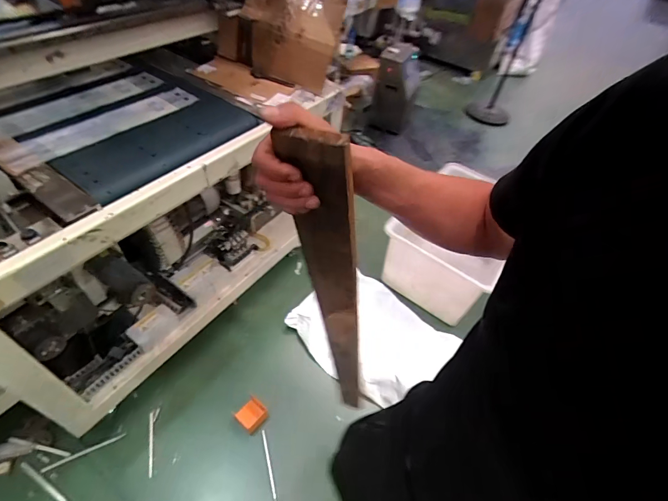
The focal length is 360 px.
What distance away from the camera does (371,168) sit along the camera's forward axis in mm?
384

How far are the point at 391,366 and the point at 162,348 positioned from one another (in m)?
0.900

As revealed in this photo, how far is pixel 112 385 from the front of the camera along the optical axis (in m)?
1.200

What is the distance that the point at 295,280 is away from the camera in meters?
1.774

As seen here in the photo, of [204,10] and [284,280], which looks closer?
[204,10]

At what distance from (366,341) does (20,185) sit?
4.405ft

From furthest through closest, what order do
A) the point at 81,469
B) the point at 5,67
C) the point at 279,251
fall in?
the point at 279,251
the point at 81,469
the point at 5,67

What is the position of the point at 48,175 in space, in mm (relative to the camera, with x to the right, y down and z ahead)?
(-743, -196, 913)

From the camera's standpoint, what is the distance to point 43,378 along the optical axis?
36.38 inches

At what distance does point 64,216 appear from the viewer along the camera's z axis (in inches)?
33.07

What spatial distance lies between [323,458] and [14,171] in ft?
4.317

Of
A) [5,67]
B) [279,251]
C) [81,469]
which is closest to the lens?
[5,67]

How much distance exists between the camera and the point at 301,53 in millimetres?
1504

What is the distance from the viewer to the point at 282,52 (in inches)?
59.65

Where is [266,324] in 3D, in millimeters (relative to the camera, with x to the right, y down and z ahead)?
(-311, 342, 1631)

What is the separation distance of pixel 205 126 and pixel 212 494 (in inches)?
48.69

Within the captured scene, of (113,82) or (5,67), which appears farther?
(113,82)

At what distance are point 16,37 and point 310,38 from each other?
35.36 inches

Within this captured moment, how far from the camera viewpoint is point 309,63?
161.8 centimetres

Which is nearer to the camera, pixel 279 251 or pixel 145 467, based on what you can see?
pixel 145 467

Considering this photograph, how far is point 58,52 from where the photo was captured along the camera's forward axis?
3.351 ft

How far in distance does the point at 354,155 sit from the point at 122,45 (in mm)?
1147

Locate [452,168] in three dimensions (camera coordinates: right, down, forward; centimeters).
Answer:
(69.7, -48.1, 209.6)
